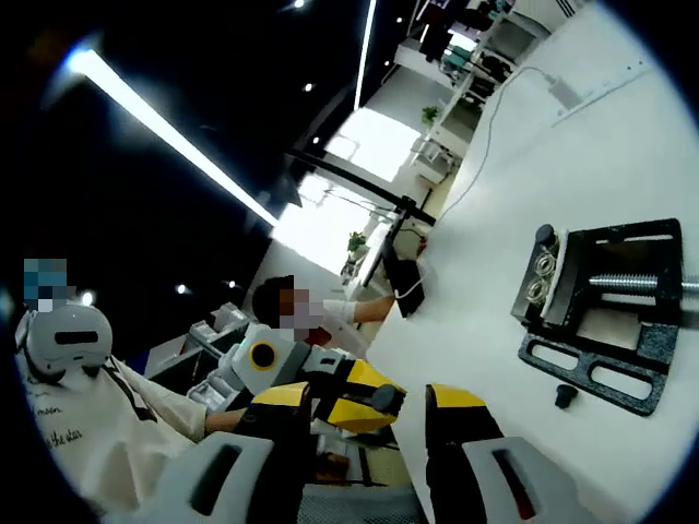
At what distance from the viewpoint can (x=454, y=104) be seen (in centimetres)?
247.0

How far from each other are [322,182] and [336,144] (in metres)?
0.92

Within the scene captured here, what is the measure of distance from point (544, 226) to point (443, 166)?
4.28 metres

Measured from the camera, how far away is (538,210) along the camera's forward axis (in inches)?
9.26

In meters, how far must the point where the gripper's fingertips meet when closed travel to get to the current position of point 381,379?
0.02

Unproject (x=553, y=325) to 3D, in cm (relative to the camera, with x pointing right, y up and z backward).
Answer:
(14.0, -3.6, -12.4)

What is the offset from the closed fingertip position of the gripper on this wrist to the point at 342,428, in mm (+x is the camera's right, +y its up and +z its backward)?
(-17, -44, -11)

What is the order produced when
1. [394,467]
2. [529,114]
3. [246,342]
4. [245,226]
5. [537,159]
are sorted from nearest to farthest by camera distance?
[246,342] < [537,159] < [529,114] < [394,467] < [245,226]

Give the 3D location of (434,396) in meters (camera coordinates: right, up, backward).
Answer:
(0.032, -0.053, -0.089)

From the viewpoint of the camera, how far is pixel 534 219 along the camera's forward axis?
0.24 meters

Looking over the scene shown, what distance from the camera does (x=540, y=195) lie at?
0.24 meters

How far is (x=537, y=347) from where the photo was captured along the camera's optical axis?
0.16m

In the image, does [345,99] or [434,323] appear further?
[345,99]

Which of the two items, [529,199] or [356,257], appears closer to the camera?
[529,199]

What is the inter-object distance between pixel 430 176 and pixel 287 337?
4406mm

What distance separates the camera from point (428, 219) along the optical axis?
2.961 feet

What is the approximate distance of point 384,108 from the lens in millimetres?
3942

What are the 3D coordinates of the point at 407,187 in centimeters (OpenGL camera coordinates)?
(89.9, 173.3, -418.0)

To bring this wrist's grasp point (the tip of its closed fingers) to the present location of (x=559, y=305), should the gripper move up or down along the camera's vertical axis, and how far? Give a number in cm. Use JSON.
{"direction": "up", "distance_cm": 4.2}

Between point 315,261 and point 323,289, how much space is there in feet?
1.83

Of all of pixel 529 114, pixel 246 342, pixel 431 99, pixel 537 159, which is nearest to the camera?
pixel 246 342

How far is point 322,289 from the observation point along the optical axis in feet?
14.11

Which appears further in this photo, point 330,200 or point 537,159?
point 330,200

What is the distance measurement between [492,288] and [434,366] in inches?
5.51

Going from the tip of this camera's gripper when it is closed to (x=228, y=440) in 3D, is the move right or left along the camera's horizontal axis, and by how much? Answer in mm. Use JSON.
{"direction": "left", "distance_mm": 46}

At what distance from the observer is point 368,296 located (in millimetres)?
2278

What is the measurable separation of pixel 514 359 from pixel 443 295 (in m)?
0.23
